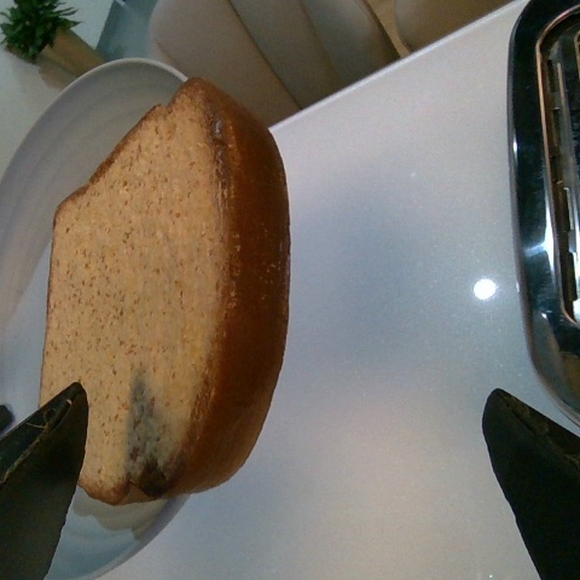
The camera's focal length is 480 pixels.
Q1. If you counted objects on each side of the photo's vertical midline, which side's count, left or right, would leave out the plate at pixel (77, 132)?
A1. right

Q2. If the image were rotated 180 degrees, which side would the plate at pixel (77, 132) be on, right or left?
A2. right

